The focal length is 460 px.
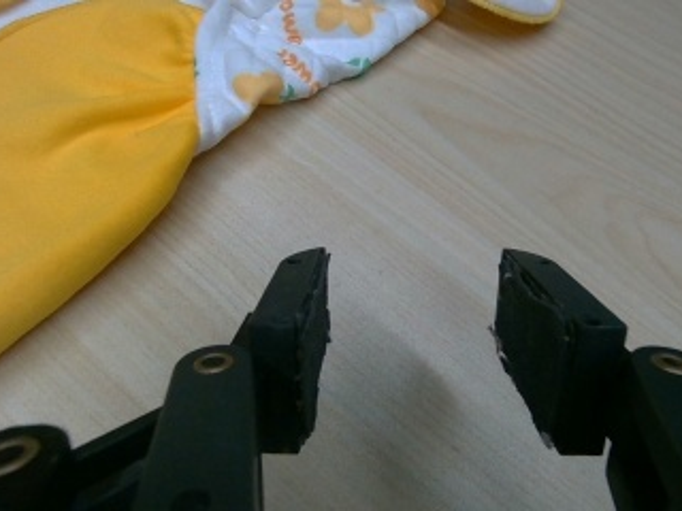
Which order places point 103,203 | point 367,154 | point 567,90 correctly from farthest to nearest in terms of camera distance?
point 567,90 > point 367,154 > point 103,203

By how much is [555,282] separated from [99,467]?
75mm

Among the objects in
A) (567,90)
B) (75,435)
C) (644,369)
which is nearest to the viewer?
(644,369)

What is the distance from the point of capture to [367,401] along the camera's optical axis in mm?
120

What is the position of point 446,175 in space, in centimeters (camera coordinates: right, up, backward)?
(3.8, 2.8, -16.2)

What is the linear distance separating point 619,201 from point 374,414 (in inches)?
4.83

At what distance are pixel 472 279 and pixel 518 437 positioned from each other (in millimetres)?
47

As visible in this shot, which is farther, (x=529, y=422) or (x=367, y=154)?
(x=367, y=154)

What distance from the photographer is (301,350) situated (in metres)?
0.072

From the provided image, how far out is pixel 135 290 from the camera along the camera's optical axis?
0.130 m

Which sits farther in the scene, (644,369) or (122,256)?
(122,256)

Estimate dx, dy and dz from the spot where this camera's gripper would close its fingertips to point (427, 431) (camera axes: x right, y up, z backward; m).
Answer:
(0.006, -0.039, -0.006)

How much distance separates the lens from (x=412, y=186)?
15.8cm

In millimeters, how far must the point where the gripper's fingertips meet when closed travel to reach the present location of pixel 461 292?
35

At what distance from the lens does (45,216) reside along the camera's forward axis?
132mm

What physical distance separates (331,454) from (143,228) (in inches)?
3.21

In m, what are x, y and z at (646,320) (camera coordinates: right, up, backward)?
(0.098, -0.021, -0.141)

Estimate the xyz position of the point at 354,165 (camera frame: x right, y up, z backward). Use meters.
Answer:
(0.005, 0.031, -0.160)

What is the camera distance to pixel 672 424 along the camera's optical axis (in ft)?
0.170

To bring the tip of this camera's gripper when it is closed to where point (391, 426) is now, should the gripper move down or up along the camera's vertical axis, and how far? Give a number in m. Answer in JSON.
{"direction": "down", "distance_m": 0.037}

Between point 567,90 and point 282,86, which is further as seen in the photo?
point 567,90

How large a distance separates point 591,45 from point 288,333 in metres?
0.224

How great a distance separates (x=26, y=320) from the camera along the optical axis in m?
0.121

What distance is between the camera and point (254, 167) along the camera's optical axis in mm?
156

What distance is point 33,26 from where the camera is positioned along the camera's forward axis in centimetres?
16.4

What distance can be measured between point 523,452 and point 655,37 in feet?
0.747

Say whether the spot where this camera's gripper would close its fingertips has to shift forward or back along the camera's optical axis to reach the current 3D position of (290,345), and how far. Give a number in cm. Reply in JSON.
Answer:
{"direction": "back", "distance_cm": 4.0}
